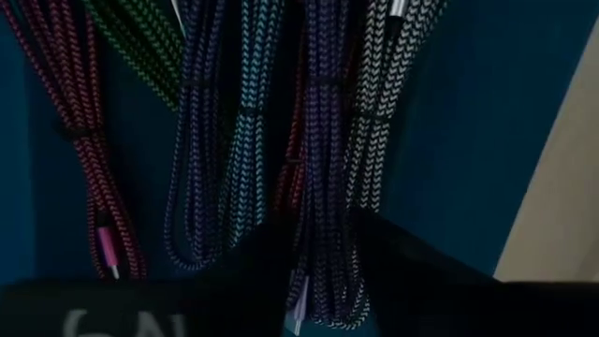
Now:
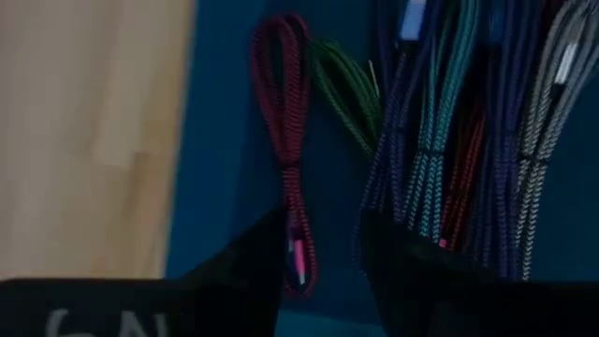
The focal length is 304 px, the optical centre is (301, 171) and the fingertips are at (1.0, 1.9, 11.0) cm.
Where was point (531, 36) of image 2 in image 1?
out of view
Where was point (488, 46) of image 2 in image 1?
out of view
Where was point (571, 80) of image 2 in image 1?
[410, 12]
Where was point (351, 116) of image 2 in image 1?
[141, 61]
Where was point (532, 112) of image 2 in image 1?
[366, 56]
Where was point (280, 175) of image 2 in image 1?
[74, 147]
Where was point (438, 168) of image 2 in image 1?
[256, 130]
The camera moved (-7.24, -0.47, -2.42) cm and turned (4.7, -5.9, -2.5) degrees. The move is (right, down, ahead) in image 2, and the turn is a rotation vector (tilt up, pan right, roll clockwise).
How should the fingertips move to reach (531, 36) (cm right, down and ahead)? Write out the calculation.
Same point in image 1: out of view, so can't triangulate
Estimated depth ≈ 13.3 cm
Right of the camera ≈ 10.2 cm
Down from the camera ≈ -6.0 cm
From the fingertips = (right, down, depth) - fingertips = (10.2, -6.0, 13.3) - (1.0, 1.9, 11.0) = (9.2, -7.9, 2.3) cm
Between the fingers? no
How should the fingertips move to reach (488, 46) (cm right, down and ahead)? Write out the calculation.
Same point in image 1: out of view, so can't triangulate
Estimated depth ≈ 13.7 cm
Right of the camera = (x - centre x) × depth / focal length = (488 - 301) × 13.7 / 304 = 8.4 cm
Down from the camera = (y - centre y) × depth / focal length = (46 - 171) × 13.7 / 304 = -5.6 cm
From the fingertips = (right, down, depth) - fingertips = (8.4, -5.6, 13.7) - (1.0, 1.9, 11.0) = (7.4, -7.5, 2.7) cm
Between the fingers? no
